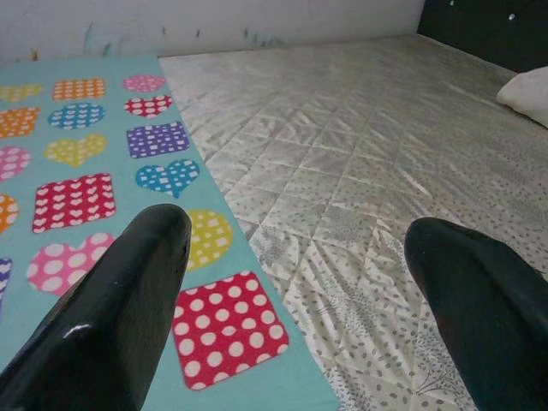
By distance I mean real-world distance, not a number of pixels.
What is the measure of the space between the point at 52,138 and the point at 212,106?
38.5cm

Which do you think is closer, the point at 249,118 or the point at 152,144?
the point at 152,144

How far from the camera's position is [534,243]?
1.946 feet

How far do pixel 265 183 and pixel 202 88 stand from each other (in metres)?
0.489

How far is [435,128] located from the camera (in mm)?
906

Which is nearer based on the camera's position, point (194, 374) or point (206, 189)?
point (194, 374)

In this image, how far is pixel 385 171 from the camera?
740 mm

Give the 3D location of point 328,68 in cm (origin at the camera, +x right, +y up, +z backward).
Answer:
(17.9, 47.5, -120.7)

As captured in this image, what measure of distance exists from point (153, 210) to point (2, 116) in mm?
969

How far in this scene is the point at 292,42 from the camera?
4.566 feet

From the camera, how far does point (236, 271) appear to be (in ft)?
1.695

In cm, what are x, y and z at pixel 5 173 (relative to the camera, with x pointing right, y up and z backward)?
(-52.2, 6.2, -66.5)

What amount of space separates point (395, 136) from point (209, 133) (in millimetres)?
455

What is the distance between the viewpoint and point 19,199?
0.612 meters

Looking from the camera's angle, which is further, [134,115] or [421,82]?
[421,82]

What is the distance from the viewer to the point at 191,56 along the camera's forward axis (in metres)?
1.226

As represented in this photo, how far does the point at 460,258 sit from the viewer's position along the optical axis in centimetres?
7.8

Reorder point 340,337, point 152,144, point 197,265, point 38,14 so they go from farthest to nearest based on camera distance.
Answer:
point 38,14
point 152,144
point 197,265
point 340,337

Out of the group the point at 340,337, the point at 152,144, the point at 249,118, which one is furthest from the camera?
the point at 249,118

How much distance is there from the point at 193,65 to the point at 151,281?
121.9cm

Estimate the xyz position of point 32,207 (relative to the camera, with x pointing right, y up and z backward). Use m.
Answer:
(-0.424, -0.004, -0.599)

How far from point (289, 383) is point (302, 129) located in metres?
0.609

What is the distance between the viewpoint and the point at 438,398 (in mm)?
397
